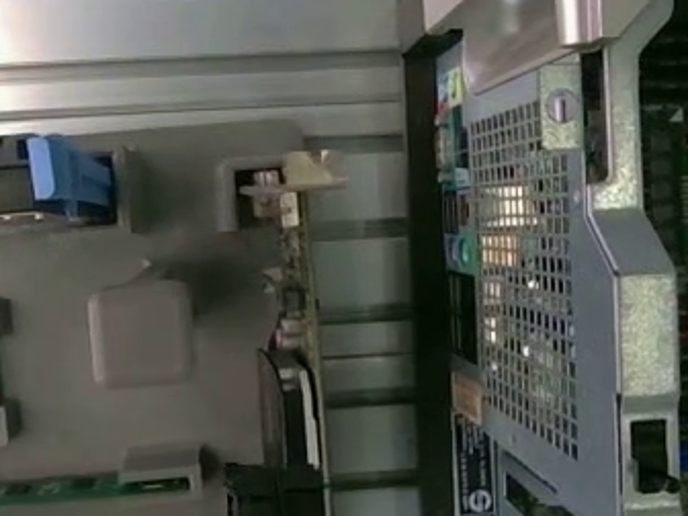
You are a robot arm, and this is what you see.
Q: Looking at this photo, is the spot at (121, 117) or the spot at (637, 394) farther from where the picture was taken?
A: the spot at (121, 117)
Q: Check if the spot at (592, 467) is closer to camera than the spot at (467, 469).
A: yes
Q: How far is the spot at (234, 265) from me, looking through this camera?
A: 0.366 metres
Q: The spot at (44, 506) further away than the spot at (570, 207)?
A: yes
